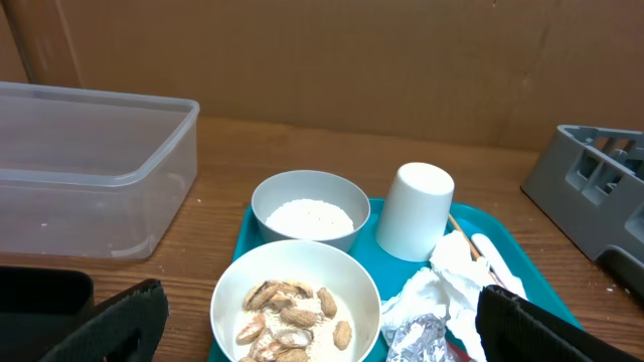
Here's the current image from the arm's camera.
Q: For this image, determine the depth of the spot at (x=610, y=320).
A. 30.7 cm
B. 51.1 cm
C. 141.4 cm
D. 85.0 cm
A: A.
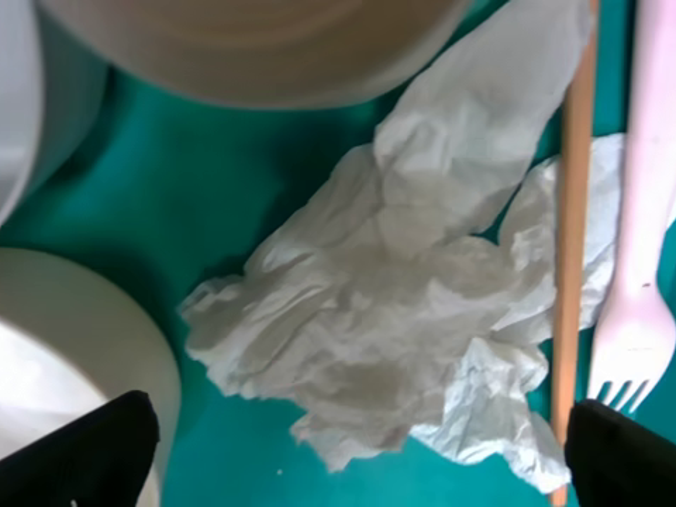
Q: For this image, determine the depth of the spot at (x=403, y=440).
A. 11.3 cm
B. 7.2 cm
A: A.
